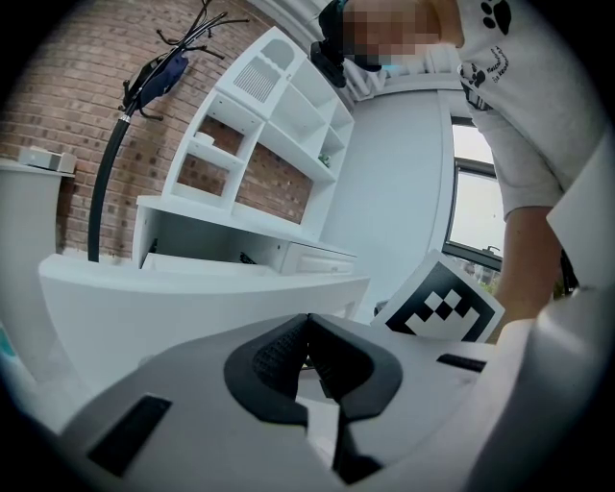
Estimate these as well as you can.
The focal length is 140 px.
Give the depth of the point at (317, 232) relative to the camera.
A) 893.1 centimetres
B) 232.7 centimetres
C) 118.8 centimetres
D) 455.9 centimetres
C)
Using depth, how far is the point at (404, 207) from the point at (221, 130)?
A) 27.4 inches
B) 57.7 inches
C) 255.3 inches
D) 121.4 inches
B)
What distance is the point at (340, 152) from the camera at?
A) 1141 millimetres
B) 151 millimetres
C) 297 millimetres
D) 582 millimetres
A)
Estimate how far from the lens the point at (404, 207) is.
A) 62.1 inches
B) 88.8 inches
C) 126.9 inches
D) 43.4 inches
D)
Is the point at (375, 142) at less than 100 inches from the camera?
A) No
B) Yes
B)
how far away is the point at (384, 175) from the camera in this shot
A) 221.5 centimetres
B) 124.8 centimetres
B)
